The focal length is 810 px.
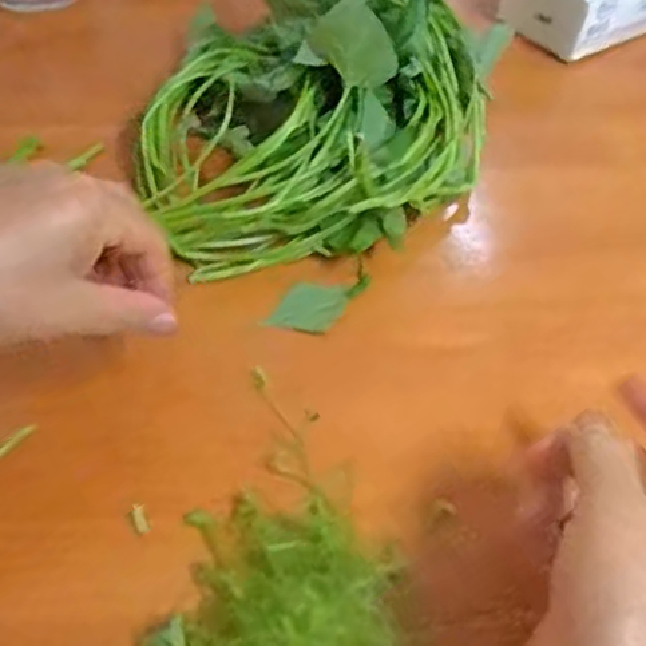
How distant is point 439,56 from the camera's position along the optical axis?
503 millimetres

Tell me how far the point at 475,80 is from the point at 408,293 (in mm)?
166

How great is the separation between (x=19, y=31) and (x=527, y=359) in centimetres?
47.9

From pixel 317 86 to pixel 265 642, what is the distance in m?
0.31

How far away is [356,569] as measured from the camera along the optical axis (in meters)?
0.35

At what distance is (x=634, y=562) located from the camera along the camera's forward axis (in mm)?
276

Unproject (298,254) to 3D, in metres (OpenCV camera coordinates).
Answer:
(-0.014, -0.042, 0.471)

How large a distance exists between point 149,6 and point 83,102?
98 mm

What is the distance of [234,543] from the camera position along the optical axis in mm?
360

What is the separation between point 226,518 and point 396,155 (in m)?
0.22

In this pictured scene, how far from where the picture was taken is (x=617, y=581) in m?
0.27

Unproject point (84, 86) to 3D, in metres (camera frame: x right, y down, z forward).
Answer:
(-0.199, -0.200, 0.656)

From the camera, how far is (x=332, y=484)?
0.38 meters

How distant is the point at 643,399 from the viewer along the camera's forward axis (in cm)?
35.1

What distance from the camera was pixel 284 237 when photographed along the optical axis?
0.47m

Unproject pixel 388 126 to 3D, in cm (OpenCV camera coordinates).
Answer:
(4.2, -12.6, 49.6)

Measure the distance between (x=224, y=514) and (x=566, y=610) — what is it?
154 millimetres

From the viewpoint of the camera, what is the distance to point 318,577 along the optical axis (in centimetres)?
34.5
